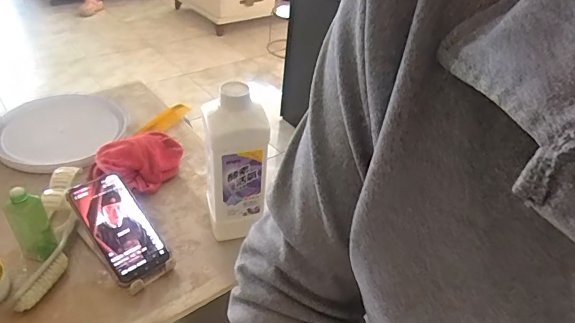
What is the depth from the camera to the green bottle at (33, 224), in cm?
57.2
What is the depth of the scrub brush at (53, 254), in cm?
60.5
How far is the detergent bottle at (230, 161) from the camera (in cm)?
59.6
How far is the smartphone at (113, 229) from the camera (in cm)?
59.4
